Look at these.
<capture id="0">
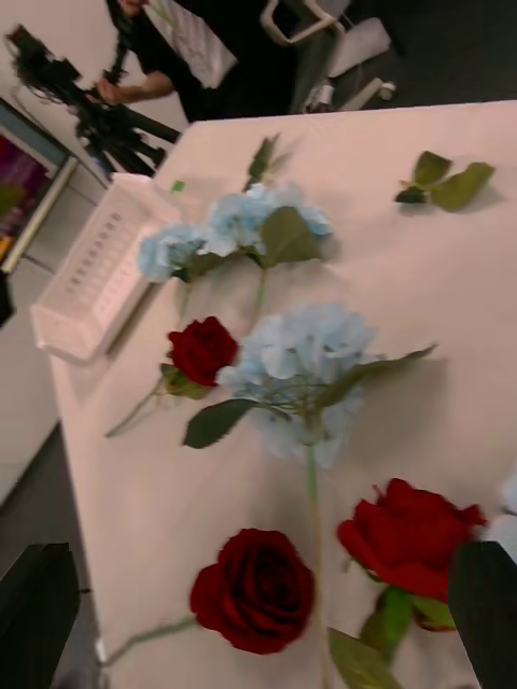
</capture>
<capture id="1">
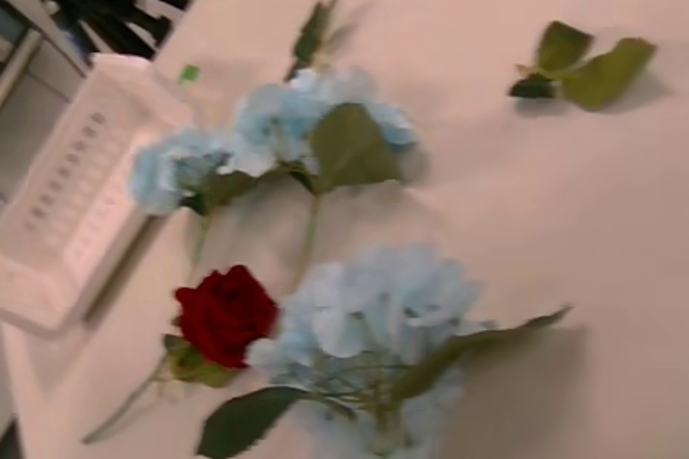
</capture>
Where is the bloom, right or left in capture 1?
Left
